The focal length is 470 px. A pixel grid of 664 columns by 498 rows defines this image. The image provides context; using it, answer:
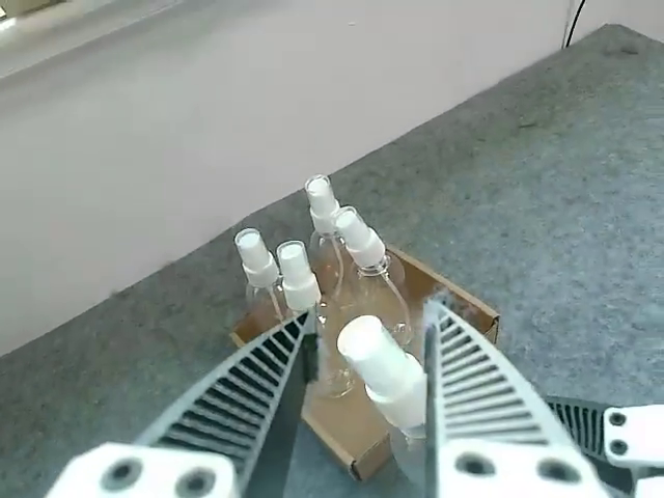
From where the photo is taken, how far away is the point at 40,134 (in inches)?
15.21

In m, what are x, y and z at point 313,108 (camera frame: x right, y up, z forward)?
(-0.019, 0.151, 0.502)

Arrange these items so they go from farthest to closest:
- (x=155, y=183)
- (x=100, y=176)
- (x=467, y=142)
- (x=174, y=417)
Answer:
(x=467, y=142) → (x=155, y=183) → (x=100, y=176) → (x=174, y=417)

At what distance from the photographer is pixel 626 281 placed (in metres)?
0.386

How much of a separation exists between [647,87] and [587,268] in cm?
29.3

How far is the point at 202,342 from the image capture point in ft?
1.435

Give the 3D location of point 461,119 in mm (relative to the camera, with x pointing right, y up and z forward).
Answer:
(161, 161, 584)

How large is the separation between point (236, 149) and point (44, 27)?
0.636 ft

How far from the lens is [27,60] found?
1.130 ft

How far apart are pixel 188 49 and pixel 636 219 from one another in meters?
0.426

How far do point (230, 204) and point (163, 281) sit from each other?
4.31 inches

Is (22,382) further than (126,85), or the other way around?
(22,382)

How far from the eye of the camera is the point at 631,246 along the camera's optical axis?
16.04 inches

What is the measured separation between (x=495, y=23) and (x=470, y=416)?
589 millimetres

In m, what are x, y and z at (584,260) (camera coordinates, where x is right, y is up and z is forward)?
(0.219, -0.010, 0.408)

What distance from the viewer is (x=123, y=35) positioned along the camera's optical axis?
37.6 centimetres

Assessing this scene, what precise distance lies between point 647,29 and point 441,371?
0.861m

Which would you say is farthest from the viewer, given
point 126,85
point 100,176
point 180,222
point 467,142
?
point 467,142

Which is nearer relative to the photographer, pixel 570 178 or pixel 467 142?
pixel 570 178

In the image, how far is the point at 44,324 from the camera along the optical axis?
0.484 metres

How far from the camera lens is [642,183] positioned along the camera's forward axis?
452mm

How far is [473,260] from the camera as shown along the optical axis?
433mm

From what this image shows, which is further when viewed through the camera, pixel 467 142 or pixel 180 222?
pixel 467 142
